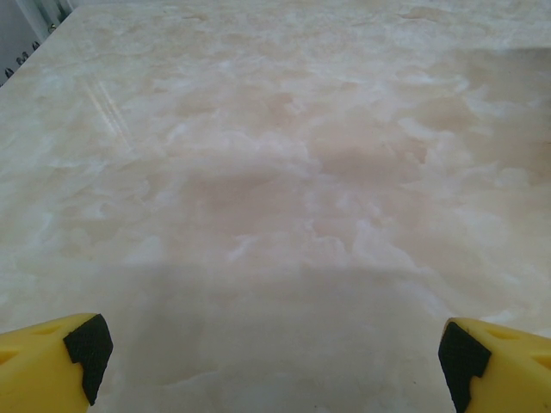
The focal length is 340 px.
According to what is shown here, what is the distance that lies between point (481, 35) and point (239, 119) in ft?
0.705

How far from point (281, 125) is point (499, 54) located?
0.600 ft

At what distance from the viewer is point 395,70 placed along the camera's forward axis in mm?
255

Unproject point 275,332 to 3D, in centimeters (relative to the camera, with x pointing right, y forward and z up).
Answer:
(0.3, 14.6, -5.3)

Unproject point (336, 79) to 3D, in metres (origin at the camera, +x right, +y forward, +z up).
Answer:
(0.050, 0.254, 0.098)

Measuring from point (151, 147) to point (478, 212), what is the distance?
0.651 ft

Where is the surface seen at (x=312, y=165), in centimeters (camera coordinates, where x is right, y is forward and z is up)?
(2.6, 20.3, 2.6)

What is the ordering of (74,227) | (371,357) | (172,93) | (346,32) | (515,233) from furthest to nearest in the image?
(346,32)
(172,93)
(74,227)
(515,233)
(371,357)

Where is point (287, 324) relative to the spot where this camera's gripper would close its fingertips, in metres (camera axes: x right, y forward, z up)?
(0.007, 0.054, -0.016)

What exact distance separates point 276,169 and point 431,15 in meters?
0.230

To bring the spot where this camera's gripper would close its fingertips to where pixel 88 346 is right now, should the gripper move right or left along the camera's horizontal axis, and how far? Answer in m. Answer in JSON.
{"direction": "left", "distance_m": 0.047}

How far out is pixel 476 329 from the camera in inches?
3.18

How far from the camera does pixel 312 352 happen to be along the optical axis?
0.140 m

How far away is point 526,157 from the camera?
19.4cm

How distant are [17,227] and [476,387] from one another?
22.7 cm

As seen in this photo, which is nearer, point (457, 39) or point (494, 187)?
point (494, 187)

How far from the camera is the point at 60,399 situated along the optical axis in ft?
0.248

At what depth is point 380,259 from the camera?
0.162 meters

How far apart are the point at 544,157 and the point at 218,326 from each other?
0.202 metres

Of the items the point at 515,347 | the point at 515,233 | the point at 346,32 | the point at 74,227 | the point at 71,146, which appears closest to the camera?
the point at 515,347

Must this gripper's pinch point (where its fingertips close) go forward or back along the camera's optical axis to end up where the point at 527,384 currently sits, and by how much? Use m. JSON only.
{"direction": "back", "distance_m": 0.030}

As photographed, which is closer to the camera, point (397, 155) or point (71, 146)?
point (397, 155)

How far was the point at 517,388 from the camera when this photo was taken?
0.066 metres

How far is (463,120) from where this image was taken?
0.709 ft

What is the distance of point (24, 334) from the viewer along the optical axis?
7.7cm

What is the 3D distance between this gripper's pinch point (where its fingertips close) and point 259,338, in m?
0.055

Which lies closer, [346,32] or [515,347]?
[515,347]
